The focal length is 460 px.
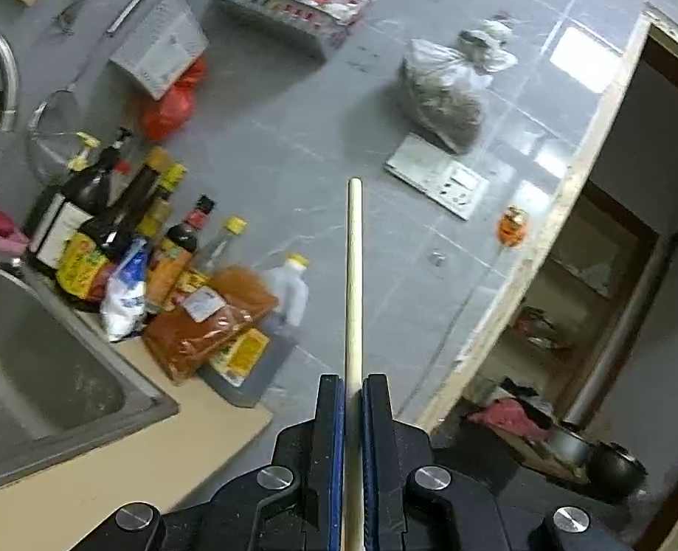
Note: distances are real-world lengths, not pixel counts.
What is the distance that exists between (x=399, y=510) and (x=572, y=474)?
53.49 inches

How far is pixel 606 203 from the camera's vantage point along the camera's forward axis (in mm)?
1951

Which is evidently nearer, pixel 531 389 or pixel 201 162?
pixel 201 162

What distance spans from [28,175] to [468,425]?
1.52 meters

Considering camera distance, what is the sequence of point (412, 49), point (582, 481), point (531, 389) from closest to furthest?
point (412, 49) < point (582, 481) < point (531, 389)

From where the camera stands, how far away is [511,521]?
0.228 feet

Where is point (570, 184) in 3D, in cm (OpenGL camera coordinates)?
(43.7, 17.1, -76.6)

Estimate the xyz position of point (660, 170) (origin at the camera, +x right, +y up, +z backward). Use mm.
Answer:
(1460, 475, -1642)

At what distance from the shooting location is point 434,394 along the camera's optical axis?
75.2cm

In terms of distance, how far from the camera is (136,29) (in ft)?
2.04

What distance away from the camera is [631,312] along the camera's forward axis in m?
1.82

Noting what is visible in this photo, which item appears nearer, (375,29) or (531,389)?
(375,29)

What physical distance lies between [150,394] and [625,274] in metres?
2.18

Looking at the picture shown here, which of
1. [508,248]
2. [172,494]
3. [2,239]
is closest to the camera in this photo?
[172,494]

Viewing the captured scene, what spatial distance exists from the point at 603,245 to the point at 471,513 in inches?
93.18

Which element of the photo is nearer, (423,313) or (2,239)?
(2,239)

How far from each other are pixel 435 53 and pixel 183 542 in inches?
31.24

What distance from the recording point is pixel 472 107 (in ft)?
2.30

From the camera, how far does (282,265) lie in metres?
0.72

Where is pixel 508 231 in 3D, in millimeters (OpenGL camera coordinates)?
(295, 77, -748)

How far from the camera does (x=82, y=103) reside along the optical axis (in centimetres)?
62.9

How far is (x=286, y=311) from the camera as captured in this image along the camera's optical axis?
698 mm

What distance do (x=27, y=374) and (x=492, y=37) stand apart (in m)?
0.94
